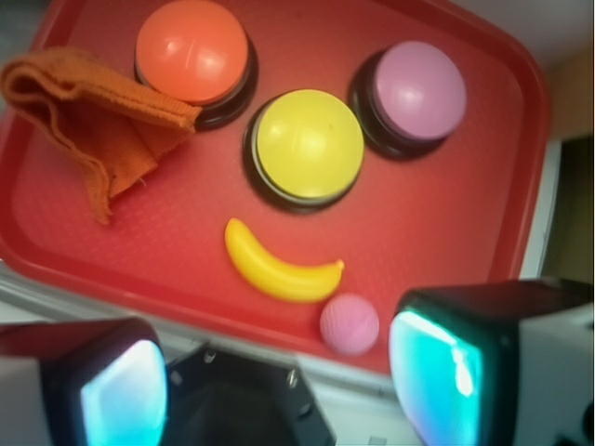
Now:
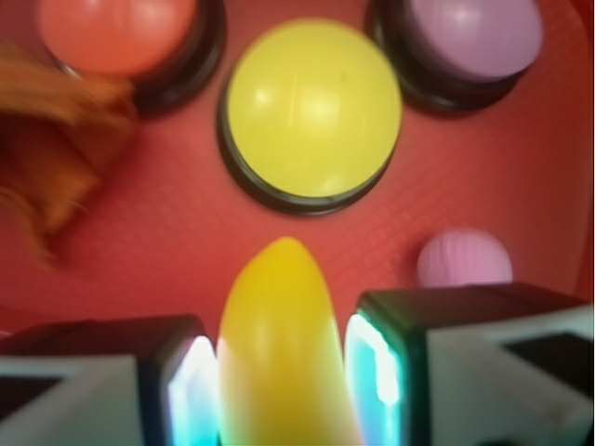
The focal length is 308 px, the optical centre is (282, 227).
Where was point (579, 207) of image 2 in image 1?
[488, 234]
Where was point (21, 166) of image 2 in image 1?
[101, 148]
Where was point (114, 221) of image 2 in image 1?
[158, 198]
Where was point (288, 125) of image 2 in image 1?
[292, 150]
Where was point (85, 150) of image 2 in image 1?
[149, 145]
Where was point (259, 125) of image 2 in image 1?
[274, 148]
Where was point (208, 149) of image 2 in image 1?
[233, 158]
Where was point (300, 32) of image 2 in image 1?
[307, 95]
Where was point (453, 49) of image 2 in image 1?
[399, 118]
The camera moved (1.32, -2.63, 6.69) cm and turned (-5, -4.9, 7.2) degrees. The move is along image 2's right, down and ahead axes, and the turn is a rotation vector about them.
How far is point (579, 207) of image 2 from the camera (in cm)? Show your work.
In image 1: (488, 234)
Lens distortion: too large to triangulate
Estimated depth ≈ 17.1 cm
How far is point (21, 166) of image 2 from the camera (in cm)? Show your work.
In image 1: (101, 148)
Lens distortion: too large to triangulate
Estimated depth ≈ 13.2 cm
